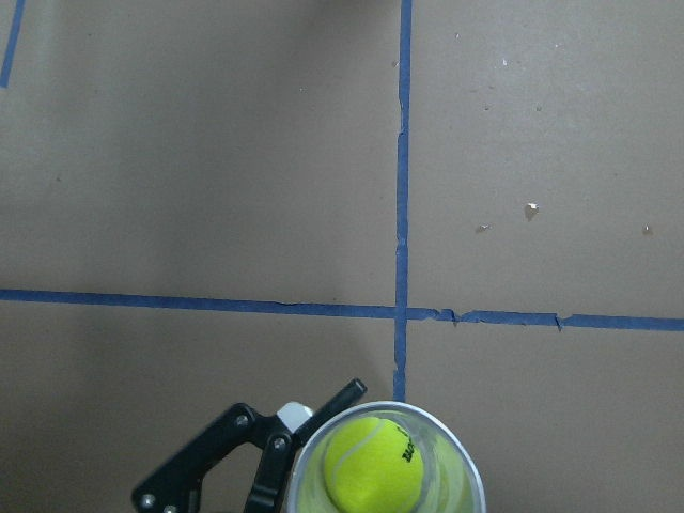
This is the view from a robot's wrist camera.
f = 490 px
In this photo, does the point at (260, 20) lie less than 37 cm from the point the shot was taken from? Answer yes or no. no
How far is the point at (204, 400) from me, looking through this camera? It's 41.0 cm away.
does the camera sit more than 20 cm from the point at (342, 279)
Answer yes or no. yes
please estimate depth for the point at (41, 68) Approximately 49.1 cm.
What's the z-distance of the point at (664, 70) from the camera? Maybe 43.7 cm.
